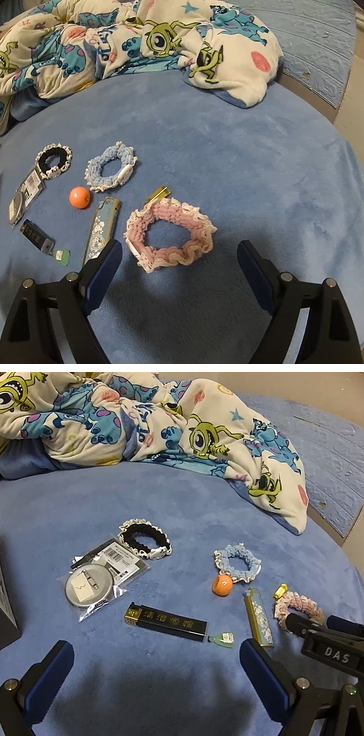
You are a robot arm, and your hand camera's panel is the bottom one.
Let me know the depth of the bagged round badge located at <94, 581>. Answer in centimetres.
21.0
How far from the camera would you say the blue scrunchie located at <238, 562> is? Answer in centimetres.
25.9
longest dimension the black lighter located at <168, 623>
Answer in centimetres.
7.9
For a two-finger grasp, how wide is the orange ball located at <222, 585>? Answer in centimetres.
2.3
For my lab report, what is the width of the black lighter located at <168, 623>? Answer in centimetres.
2.0
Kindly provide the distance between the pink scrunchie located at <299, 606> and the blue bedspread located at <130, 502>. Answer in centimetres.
33.2
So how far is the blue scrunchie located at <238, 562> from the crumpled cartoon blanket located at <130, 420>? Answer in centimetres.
53.4
